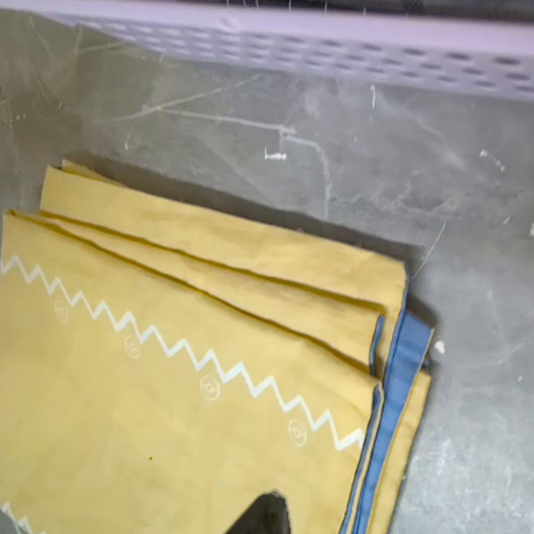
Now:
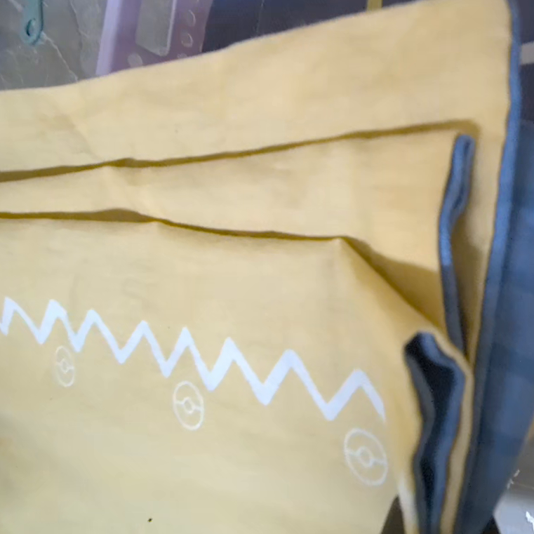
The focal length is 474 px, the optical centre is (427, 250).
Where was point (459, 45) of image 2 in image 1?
moved
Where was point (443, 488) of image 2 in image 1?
moved
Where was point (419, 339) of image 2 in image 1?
moved
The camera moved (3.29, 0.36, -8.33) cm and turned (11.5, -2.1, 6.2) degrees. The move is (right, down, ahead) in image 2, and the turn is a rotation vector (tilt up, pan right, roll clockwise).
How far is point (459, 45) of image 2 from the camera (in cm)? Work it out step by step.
Same point in image 1: it moved, so can't triangulate
Estimated depth ≈ 8.2 cm
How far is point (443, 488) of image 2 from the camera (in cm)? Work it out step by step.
Same point in image 1: it moved, so can't triangulate
Estimated depth ≈ 7.5 cm
